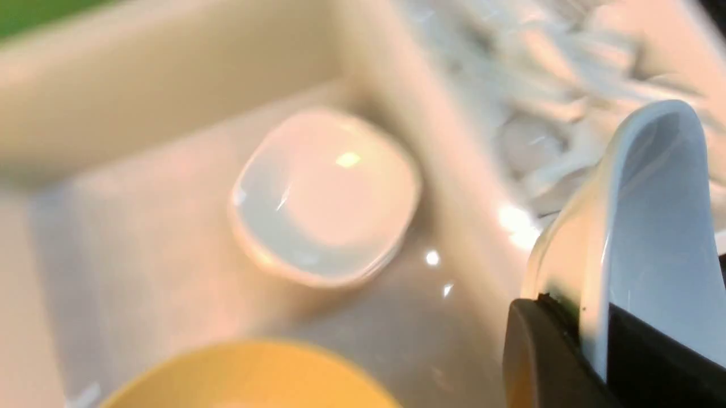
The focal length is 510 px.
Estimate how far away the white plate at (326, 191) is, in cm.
38.0
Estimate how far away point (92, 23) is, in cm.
36.2
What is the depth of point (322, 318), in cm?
42.6
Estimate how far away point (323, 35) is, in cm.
43.9
